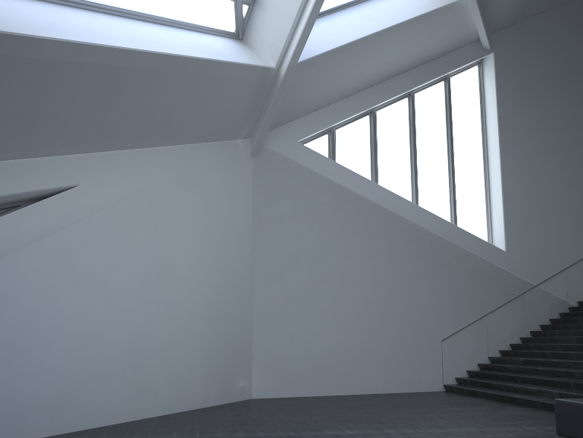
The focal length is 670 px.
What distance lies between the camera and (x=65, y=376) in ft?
31.2

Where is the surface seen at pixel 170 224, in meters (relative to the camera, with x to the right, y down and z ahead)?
(-2.23, 0.10, 12.40)

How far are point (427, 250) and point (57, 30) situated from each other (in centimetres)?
1168

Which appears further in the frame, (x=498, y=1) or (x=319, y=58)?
(x=498, y=1)

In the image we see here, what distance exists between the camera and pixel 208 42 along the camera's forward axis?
12681 millimetres

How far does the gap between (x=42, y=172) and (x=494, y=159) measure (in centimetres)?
1367

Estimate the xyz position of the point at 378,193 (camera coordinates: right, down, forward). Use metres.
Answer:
(2.23, -0.66, 17.31)

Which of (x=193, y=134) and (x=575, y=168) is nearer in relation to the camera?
(x=193, y=134)

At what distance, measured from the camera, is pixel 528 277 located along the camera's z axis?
19.0 metres

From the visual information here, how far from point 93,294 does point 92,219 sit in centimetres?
117

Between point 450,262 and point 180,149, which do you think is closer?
point 180,149

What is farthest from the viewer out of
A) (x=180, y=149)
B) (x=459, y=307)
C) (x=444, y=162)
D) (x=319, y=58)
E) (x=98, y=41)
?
(x=444, y=162)

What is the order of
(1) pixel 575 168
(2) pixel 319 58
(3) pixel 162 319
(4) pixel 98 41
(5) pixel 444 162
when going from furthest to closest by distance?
(1) pixel 575 168
(5) pixel 444 162
(2) pixel 319 58
(3) pixel 162 319
(4) pixel 98 41

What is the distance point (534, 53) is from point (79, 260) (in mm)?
15938

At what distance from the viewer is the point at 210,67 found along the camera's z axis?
472 inches

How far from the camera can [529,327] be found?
18.7 metres

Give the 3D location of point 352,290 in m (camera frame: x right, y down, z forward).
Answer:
(1.51, 1.75, 16.53)

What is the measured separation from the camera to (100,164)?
10.9 metres

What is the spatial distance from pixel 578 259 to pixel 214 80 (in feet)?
42.6

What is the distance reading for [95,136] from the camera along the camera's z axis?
34.5 ft

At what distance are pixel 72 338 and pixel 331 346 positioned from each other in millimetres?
7671

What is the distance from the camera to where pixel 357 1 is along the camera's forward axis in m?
16.3

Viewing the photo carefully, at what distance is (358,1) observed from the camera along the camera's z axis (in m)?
16.3
